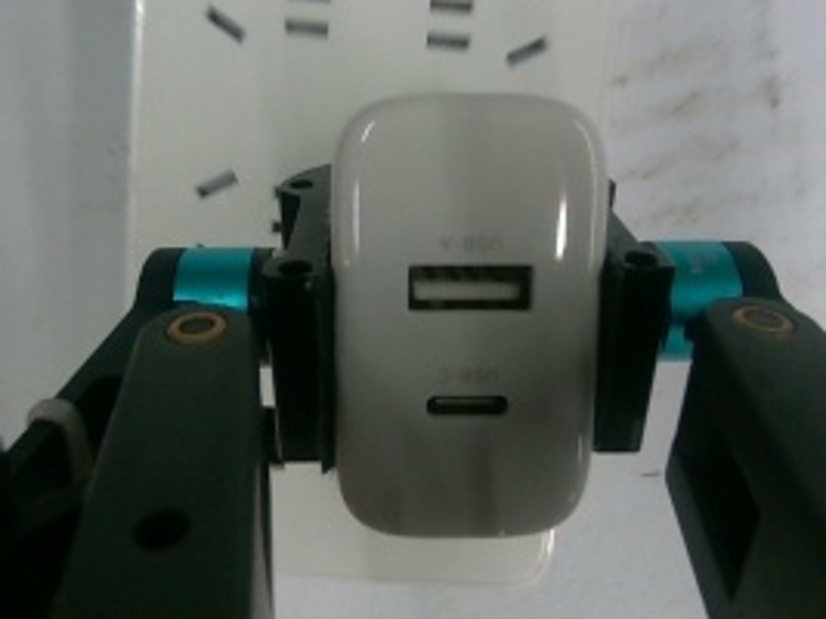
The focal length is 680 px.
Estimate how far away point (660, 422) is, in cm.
16.2
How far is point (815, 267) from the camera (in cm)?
15.9
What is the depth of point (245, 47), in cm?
12.0
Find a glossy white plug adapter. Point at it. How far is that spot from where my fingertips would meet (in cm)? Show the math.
Where the fingertips would meet: pixel (439, 295), depth ≈ 11.2 cm
Glossy white plug adapter: pixel (471, 187), depth ≈ 8.2 cm
Forward = object depth - fingertip depth = 8.2 - 11.2 = -3.0 cm
Right of the fingertips ≈ 0.2 cm
Down from the fingertips ≈ -1.5 cm
Total distance = √(forward² + right² + down²) = √((-3.0)² + 0.2² + (-1.5)²) = 3.4 cm
